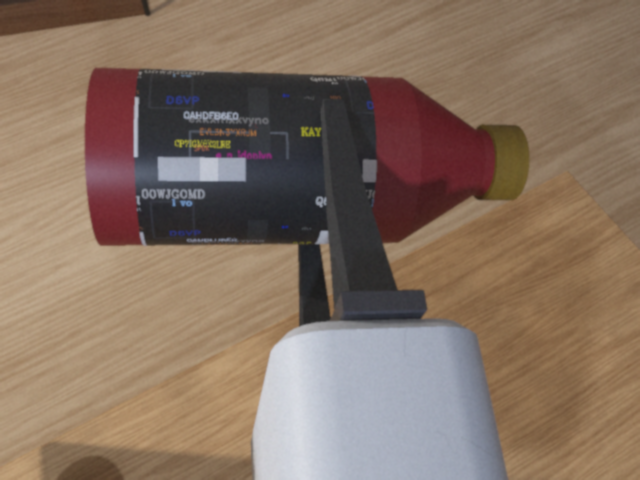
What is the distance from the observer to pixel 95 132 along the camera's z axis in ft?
0.68

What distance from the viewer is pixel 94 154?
0.21 meters

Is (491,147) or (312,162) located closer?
(312,162)

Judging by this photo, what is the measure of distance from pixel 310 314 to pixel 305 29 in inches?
66.60

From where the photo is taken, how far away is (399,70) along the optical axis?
1.76m

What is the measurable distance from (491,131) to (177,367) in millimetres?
1205

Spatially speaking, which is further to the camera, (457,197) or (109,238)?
(457,197)

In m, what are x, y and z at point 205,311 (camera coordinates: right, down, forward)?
(-0.246, 0.153, 1.422)

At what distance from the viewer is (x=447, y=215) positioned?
154.2 cm

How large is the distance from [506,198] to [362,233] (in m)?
0.10

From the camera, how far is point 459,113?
1690 mm

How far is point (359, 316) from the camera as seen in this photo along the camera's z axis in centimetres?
15.5

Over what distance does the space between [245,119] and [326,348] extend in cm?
9.6

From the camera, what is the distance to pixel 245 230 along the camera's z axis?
22.9 centimetres

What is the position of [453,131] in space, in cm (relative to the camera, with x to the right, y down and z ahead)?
(4.8, -3.9, 23.9)

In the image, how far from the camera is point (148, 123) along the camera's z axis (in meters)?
0.21

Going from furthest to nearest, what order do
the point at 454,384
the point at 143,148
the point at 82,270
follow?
1. the point at 82,270
2. the point at 143,148
3. the point at 454,384
